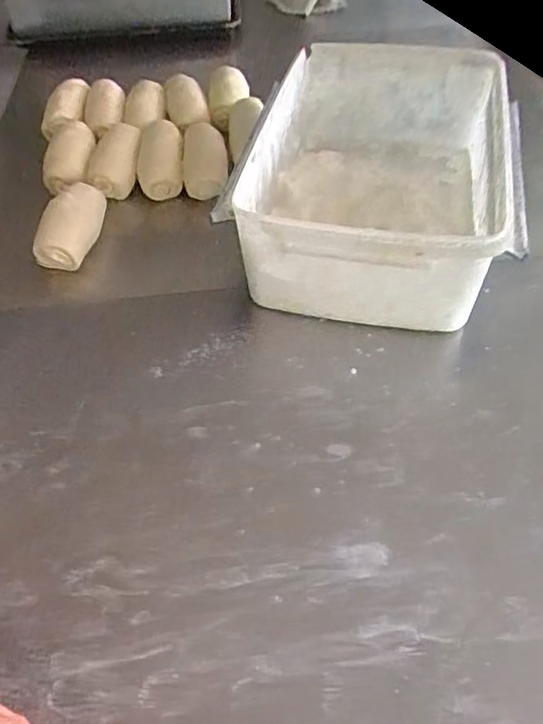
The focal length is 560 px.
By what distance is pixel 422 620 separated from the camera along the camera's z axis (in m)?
0.365

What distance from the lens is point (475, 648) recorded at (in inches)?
13.92

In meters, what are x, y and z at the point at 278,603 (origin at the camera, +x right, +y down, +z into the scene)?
(0.005, 0.161, 0.376)

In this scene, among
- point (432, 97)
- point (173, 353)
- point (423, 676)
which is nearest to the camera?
point (423, 676)

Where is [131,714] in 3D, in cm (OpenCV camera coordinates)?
(-8.4, 21.1, 33.8)

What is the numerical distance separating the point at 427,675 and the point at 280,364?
265 millimetres

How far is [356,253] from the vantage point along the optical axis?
44.7 cm

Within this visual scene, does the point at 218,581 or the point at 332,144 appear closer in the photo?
the point at 218,581

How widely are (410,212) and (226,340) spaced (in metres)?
0.265

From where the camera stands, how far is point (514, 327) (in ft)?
1.744

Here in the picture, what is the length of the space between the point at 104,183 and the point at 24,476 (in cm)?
37.5

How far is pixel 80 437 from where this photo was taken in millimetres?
469

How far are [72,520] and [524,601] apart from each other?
320 millimetres

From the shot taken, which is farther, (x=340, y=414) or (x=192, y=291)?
(x=192, y=291)

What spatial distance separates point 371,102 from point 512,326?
14.20 inches

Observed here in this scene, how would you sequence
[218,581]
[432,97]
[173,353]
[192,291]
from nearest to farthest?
[218,581] → [173,353] → [192,291] → [432,97]

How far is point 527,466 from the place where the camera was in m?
0.433

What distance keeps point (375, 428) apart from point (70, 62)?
0.978 meters

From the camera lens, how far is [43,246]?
57.6cm

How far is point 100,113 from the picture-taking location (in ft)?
2.544

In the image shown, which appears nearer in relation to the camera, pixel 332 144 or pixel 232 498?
pixel 232 498

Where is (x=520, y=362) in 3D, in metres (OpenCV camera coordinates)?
(0.222, 0.000, 0.505)

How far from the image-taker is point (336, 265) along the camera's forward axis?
46.4cm
